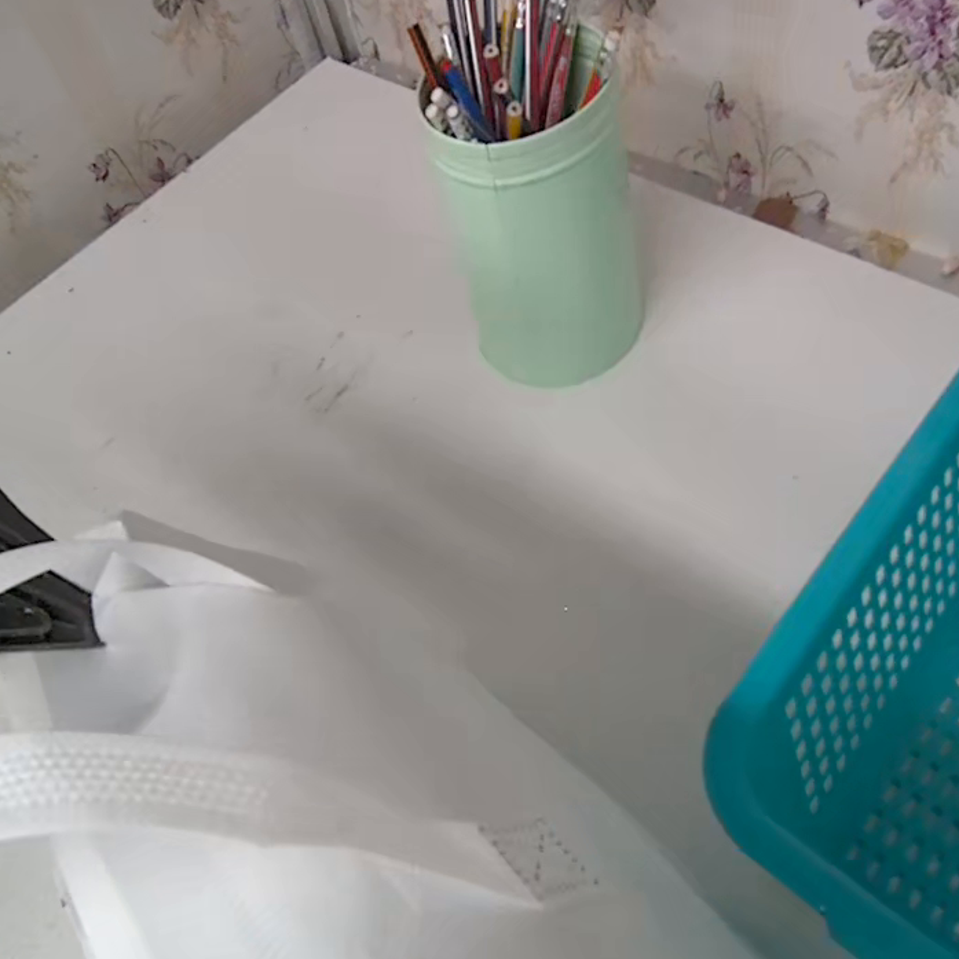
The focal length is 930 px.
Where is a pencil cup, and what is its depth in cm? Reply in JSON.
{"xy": [534, 194], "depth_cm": 45.5}
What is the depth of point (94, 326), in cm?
66.4
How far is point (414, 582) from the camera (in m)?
0.497
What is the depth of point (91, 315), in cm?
67.3
